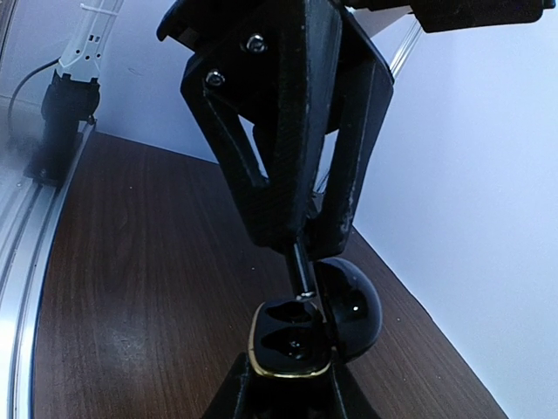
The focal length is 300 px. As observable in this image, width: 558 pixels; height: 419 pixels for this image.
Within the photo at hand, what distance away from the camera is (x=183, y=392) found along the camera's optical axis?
0.746 ft

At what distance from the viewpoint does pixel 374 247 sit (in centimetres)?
79.0

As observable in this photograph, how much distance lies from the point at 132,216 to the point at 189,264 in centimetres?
11.7

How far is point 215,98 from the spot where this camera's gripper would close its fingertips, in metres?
0.098

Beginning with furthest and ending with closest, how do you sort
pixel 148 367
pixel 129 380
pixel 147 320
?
pixel 147 320
pixel 148 367
pixel 129 380

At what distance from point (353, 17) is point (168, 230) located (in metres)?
0.394

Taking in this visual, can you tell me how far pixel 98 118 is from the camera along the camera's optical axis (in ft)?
1.924

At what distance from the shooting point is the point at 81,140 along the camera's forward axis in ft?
1.595

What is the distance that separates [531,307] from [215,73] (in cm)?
67.3

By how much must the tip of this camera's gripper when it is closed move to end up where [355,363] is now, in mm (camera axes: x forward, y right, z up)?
(275, 99, -164)

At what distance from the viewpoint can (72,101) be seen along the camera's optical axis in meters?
0.340

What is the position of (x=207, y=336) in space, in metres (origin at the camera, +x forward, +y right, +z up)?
(0.300, -0.083, -0.143)

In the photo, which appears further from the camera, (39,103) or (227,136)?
(39,103)

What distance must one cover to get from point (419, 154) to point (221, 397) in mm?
791

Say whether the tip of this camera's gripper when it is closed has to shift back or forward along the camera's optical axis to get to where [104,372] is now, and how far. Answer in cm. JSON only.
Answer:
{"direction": "forward", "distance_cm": 10.8}

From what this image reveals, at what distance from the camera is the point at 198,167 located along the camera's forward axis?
66.3 cm

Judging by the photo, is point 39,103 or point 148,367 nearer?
point 148,367

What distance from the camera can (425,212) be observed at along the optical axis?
0.684 meters

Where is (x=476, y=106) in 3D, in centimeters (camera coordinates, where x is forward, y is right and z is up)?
(60.8, 49.0, 25.7)

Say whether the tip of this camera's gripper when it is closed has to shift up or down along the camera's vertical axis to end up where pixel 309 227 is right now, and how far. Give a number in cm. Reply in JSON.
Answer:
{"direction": "up", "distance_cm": 4.8}

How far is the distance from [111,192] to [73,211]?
0.283ft

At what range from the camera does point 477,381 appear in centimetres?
44.3

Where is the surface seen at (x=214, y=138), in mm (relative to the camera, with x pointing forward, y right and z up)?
(94, -23, 23)

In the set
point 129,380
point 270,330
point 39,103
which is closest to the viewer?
point 270,330

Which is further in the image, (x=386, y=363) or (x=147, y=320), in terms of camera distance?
(x=386, y=363)

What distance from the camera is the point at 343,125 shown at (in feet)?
0.324

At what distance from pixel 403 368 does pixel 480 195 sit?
0.427m
